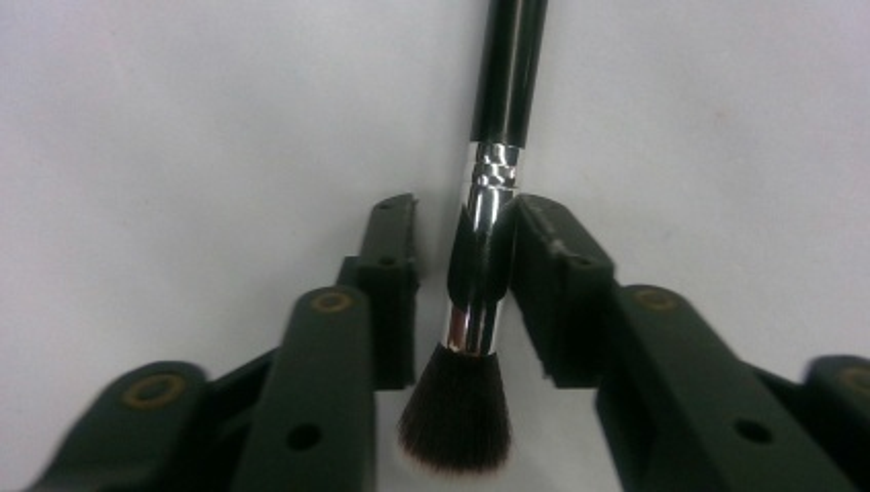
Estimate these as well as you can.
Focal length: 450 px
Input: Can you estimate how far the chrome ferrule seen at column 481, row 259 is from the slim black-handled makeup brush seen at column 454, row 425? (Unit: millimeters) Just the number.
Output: 33
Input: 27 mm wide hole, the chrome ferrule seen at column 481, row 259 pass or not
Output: Yes.
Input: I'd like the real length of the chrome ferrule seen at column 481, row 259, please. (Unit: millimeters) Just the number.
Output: 41
